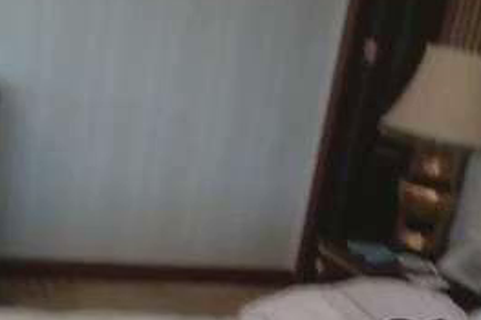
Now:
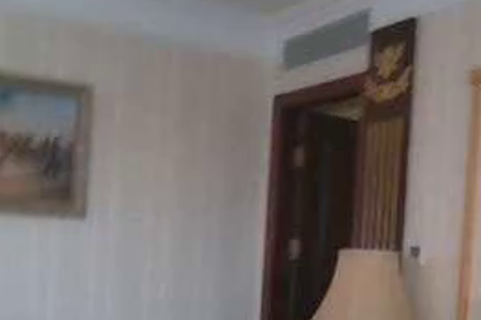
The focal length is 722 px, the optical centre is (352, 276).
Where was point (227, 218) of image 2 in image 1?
[305, 4]
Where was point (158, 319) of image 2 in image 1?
[219, 102]
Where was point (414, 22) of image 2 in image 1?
out of view
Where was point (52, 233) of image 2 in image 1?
out of view
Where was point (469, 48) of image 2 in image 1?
out of view
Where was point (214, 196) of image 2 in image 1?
out of view
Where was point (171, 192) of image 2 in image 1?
out of view
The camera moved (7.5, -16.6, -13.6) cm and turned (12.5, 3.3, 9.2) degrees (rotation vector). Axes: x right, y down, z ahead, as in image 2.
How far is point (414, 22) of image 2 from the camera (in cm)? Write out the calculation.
In image 1: out of view, so can't triangulate
Estimated depth ~ 290.0 cm
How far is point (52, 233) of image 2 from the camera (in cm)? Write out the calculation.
In image 1: out of view, so can't triangulate
Estimated depth ~ 328.9 cm
